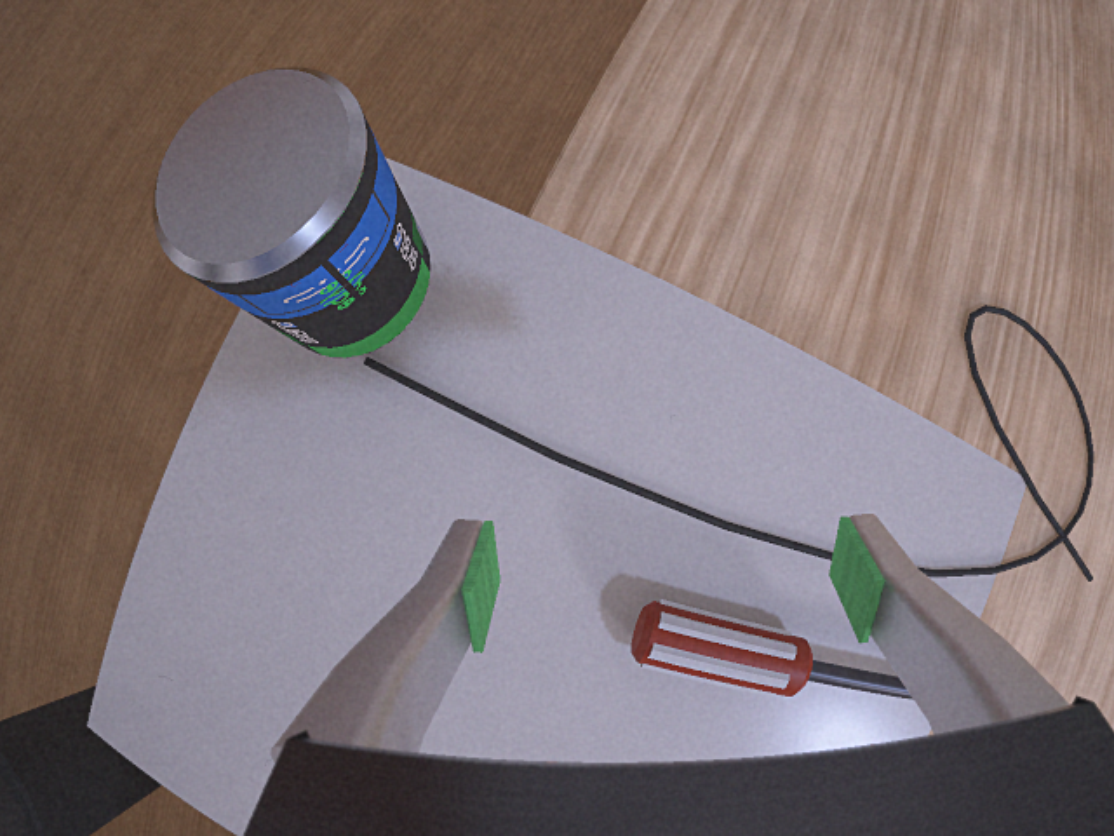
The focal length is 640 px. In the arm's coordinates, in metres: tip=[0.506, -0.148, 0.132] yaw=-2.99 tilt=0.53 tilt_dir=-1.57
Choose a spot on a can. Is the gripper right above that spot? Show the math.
Can: at (293, 213)
Spot straight below the gripper: (615, 524)
Error right in the picture ≈ -0.097 m
Error up in the picture ≈ 0.086 m
Picture right, in the arm's axes = (cos(yaw), sin(yaw)) = (cos(-2.99), sin(-2.99)) = (-0.989, -0.151)
Picture up, in the arm's axes = (-sin(yaw), cos(yaw)) = (0.151, -0.989)
Move = error right × picture right + error up × picture up = -0.097 × (-0.989, -0.151) + 0.086 × (0.151, -0.989) = (0.109, -0.070) m
Goal = tip + move = (0.506, -0.148) + (0.109, -0.070) = (0.615, -0.218) m
Length of the move = √(0.109² + (-0.070)²) = 0.130 m
Lined up (within 0.02 m)? 0.130 ≥ 0.02, so no
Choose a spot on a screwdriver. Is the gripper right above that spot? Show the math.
Screwdriver: at (740, 653)
Spot straight below the gripper: (615, 524)
Error right in the picture ≈ 0.046 m
Error up in the picture ≈ -0.051 m
Picture right, in the arm's axes = (cos(yaw), sin(yaw)) = (cos(-2.99), sin(-2.99)) = (-0.989, -0.151)
Picture up, in the arm's axes = (-sin(yaw), cos(yaw)) = (0.151, -0.989)
Move = error right × picture right + error up × picture up = 0.046 × (-0.989, -0.151) + (-0.051) × (0.151, -0.989) = (-0.053, 0.043) m
Goal = tip + move = (0.506, -0.148) + (-0.053, 0.043) = (0.453, -0.105) m
Length of the move = √((-0.053)² + 0.043²) = 0.068 m
Lined up (within 0.02 m)? 0.068 ≥ 0.02, so no
